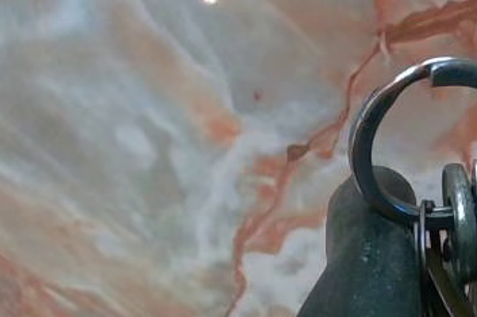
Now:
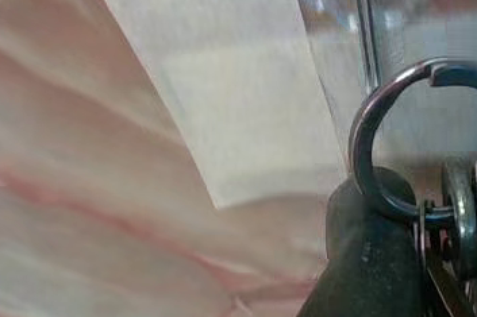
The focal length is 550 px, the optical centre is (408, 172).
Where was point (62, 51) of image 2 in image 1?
out of view
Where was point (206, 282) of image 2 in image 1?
[373, 8]
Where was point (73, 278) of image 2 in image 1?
[278, 6]
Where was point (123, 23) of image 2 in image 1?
out of view
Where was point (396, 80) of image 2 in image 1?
moved
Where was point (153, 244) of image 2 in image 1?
out of view
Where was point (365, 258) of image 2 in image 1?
on the gripper
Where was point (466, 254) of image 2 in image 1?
on the gripper
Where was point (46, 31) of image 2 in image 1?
out of view
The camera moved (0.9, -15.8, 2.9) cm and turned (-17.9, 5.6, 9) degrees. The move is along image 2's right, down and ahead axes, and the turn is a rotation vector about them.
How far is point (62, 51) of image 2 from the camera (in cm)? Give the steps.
In image 1: out of view, so can't triangulate
Depth ≈ 9.4 cm
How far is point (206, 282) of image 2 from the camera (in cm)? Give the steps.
In image 1: (373, 8)
Lens distortion: small
With the camera's turn undone = (373, 8) rotated by (17.9, -5.6, -9) degrees = (263, -196)
Parallax in y = -196 − 282 = -478 px
Pixels from centre = -196 − 172 = -368 px
Depth = (focal length × move down − pixels from centre × move ahead) / parallax = (550 × (-15.8) − (-368) × 2.9) / (-478) = (-8690 − (-1067.2)) / (-478) = -7622.8 / (-478) = 15.9 cm
